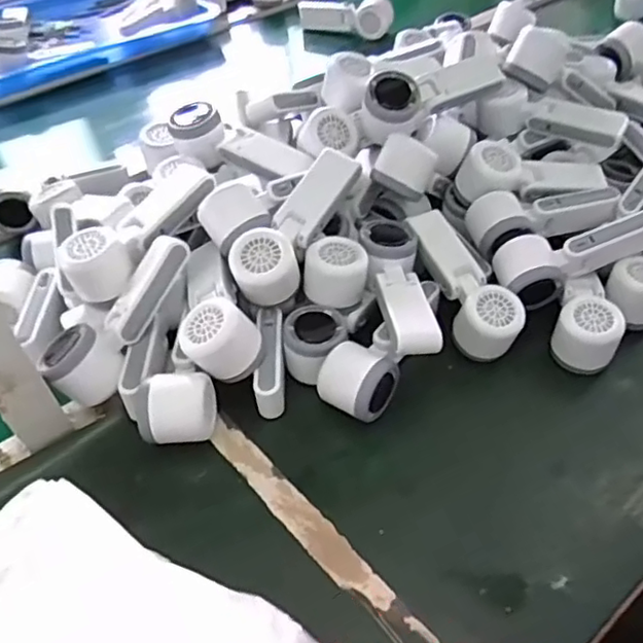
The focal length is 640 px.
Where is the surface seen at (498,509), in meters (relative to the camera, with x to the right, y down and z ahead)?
(0.144, 0.154, 0.499)

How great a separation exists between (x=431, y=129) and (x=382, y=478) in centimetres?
39.1

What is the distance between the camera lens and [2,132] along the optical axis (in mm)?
1103

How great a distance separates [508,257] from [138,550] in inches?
16.35

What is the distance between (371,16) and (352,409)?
83.1 cm

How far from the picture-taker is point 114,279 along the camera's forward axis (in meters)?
0.604

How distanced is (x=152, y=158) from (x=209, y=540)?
45.9 cm

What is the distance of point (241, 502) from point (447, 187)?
40.8 cm

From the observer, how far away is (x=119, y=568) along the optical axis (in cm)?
43.4

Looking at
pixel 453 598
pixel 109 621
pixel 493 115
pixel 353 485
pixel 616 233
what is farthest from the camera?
pixel 493 115

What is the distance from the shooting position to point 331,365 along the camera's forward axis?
55.0 cm

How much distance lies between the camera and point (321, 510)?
0.506 metres

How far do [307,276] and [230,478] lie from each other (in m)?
0.198

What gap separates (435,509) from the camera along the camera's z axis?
19.59 inches

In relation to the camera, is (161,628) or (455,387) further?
(455,387)

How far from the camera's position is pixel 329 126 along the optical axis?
0.689 m

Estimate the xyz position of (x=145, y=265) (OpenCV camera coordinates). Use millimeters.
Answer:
(-156, -48, 587)

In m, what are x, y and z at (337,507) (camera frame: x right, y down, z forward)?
(0.014, 0.151, 0.506)

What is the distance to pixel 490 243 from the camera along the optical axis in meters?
0.637

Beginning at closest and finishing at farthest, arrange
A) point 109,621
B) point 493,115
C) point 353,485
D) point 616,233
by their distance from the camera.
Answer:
1. point 109,621
2. point 353,485
3. point 616,233
4. point 493,115

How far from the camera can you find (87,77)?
1102 millimetres

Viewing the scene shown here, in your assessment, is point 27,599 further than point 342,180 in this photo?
No

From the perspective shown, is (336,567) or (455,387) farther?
(455,387)
